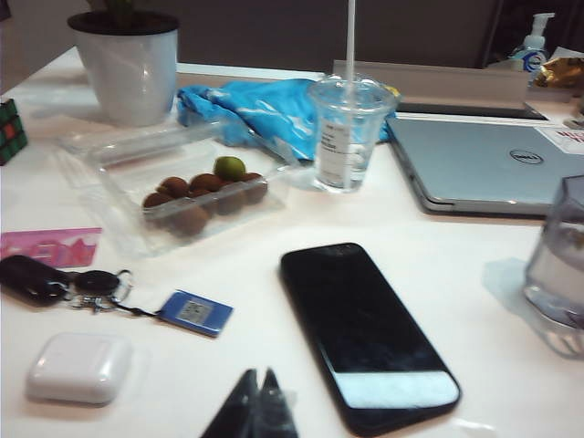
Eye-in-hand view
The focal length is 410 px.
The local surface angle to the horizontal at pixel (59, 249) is 0 deg.
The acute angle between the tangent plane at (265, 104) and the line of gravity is 83 deg.
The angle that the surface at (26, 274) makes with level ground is 5 deg.
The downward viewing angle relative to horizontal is 36 deg.
